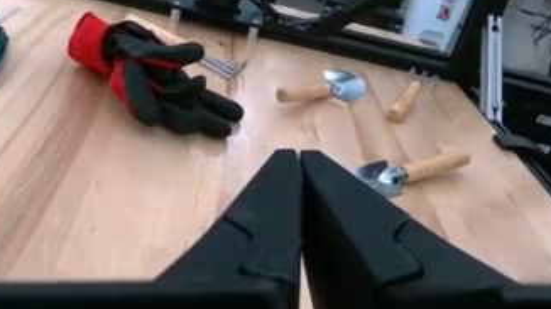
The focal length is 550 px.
(1) Which way should I jog the tool to line it up with the trowel located at (x=387, y=178), left or right?
[A] right
[B] left
Solution: A
(2) How distant is the pale wooden handle located at (x=425, y=169) from the gripper fingertips?
[A] 271 mm
[B] 421 mm
Solution: B
(3) find the forward offset of the trowel located at (x=387, y=178) from the fingertips along the approach axis
[A] 751 mm
[B] 492 mm
[C] 323 mm
Solution: C
